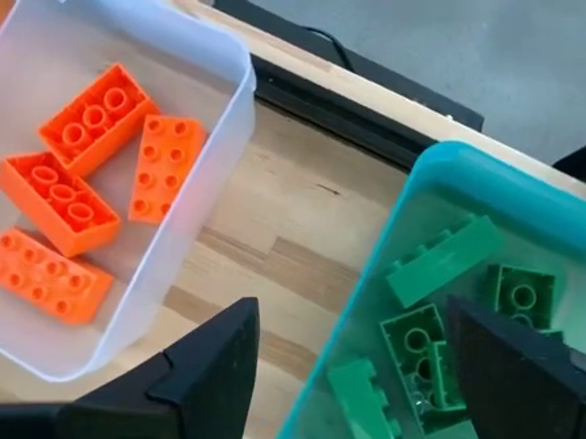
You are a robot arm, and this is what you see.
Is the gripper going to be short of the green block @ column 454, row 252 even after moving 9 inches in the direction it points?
no

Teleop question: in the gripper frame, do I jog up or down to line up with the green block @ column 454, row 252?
down

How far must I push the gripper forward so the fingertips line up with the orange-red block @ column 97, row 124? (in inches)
approximately 6.8 inches

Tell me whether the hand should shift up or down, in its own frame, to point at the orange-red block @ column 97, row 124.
up

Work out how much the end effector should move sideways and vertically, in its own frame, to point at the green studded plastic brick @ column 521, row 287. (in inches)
right: 3.9 inches, down: 1.9 inches

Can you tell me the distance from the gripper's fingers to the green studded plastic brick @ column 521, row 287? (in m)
approximately 0.158 metres

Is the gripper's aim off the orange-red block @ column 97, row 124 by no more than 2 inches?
no

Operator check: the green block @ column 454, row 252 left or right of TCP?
right

